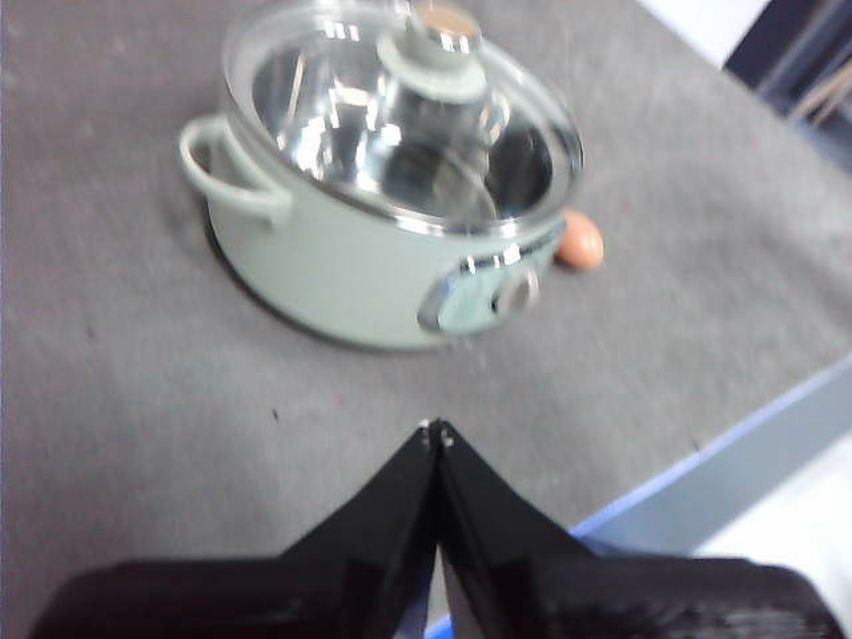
[request] Which one's closer to my fingers, the pot near x=346, y=253 or the egg near x=579, y=241?
[reply] pot
